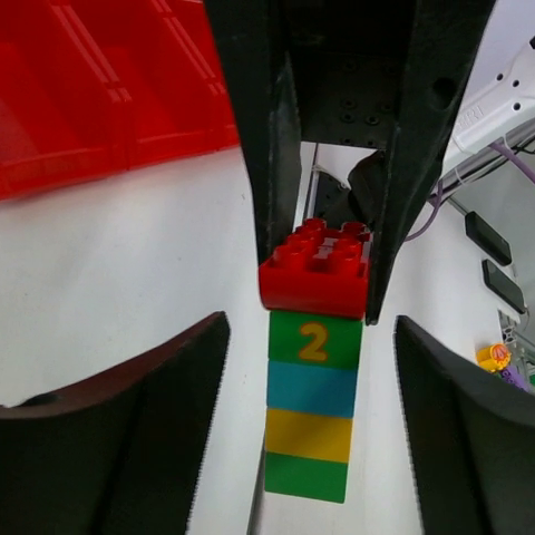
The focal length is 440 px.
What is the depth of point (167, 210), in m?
0.463
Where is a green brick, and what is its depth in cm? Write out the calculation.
Pixel: (294, 476)
Endpoints: (264, 471), (345, 483)
Span in pixels = sqrt((345 - 264)**2 + (483 - 471)**2) = 82 px
Physical span ~ 3.2 cm
Depth = focal length * physical span / span in pixels = 440 * 3.2 / 82 = 17.2 cm
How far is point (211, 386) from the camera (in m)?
0.133
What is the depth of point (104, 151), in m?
0.392
